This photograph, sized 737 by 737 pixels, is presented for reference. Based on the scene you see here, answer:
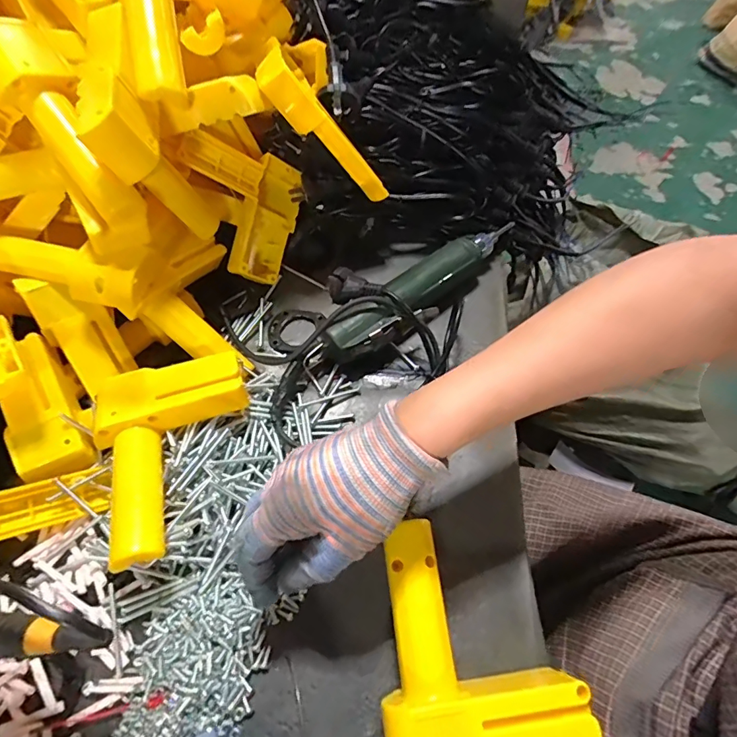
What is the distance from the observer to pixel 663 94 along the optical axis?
2.103 m

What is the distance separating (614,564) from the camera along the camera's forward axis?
42.8 cm

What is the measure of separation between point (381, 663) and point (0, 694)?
239mm

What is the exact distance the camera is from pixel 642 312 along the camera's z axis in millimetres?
256

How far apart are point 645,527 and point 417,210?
0.389 metres

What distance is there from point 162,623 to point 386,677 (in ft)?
0.505

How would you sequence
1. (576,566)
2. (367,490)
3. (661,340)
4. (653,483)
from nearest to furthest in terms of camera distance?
(367,490) → (661,340) → (576,566) → (653,483)

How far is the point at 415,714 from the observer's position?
0.803 ft

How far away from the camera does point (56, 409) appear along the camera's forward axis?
352 millimetres

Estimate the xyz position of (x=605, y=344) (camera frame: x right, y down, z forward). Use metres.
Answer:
(0.127, -0.013, 0.242)

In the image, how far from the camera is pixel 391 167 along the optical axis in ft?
1.492

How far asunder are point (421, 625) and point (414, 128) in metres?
0.444

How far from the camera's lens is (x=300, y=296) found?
0.470m

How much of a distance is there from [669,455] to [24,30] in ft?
3.939

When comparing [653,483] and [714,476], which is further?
[653,483]

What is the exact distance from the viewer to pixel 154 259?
36.1cm

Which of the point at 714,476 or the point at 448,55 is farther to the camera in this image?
the point at 714,476

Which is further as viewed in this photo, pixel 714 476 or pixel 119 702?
pixel 714 476

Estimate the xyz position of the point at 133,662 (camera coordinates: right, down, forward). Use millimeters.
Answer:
(-155, 193, 296)

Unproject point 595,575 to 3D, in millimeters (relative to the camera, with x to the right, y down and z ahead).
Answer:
(217, 198, 431)

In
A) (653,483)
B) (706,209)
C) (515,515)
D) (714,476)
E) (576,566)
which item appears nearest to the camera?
(515,515)

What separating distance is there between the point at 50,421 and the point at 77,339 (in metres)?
0.066

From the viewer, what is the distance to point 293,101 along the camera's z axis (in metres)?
0.347
